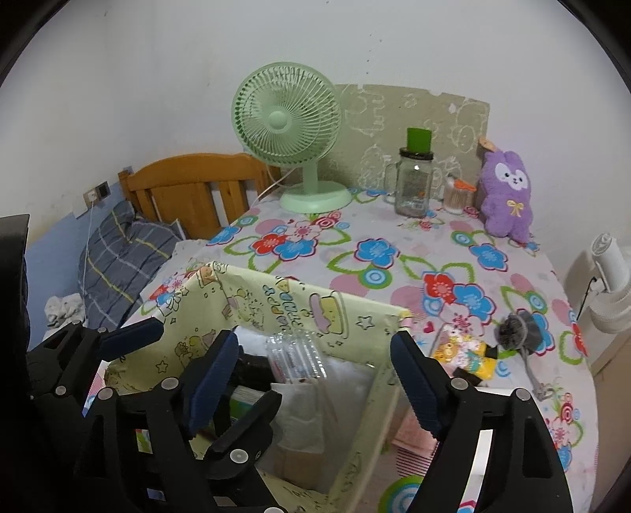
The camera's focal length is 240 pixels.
distance from point <461, 289> to point <474, 353>, in centimeters? Number only.
13.0
distance from point <271, 212> to point <407, 346>, in centimeters? Number only.
49.6
distance from point <305, 279> to point <220, 123>, in centimeters? Number only.
62.3
Where along the depth axis is point <317, 317>, counting from the camera, in centimeters? Number only.
20.1
How far is point <461, 289> from me, looking through this camera, in centimeters? Number only.
30.6
Looking at this photo, what's the depth of point <271, 212>, in centimeters? Number only.
53.9
Could you estimate how far point <407, 346> is from the camera, in centimeters? Number only.
9.0
distance from camera to point <305, 279>, in centimeters? Number only.
35.2
